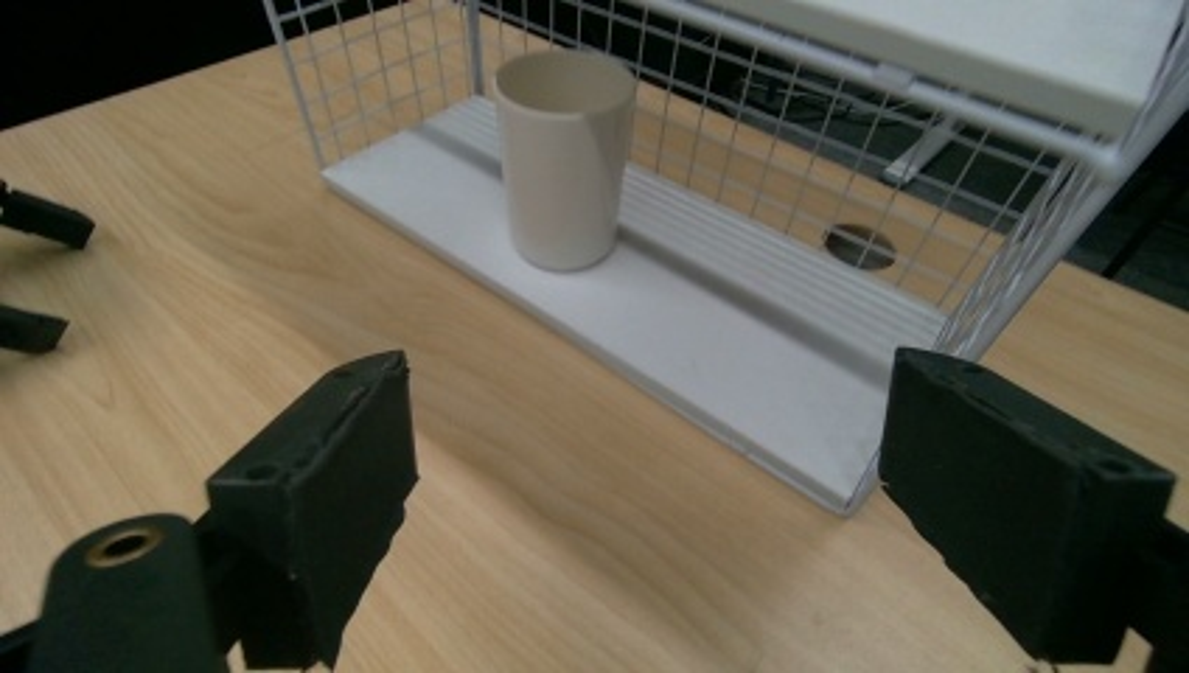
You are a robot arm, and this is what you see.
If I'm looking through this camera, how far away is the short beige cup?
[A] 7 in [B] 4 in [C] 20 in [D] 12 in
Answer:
D
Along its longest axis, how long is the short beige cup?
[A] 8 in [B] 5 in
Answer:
B
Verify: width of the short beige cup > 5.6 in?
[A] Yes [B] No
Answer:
B
